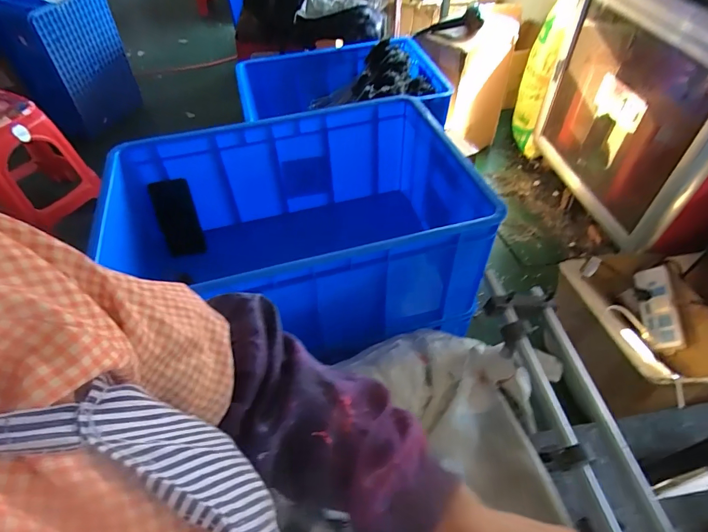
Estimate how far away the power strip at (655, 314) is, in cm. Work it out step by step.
Edges: (650, 268), (670, 354)
Real size ≈ 22.8 cm
Size in the image = √((670 - 650)² + (354 - 268)²) = 88 px
Focal length ≈ 420 px
Distance = focal length · real size / size in the image = 420 · 22.8 / 88 = 108.8 cm
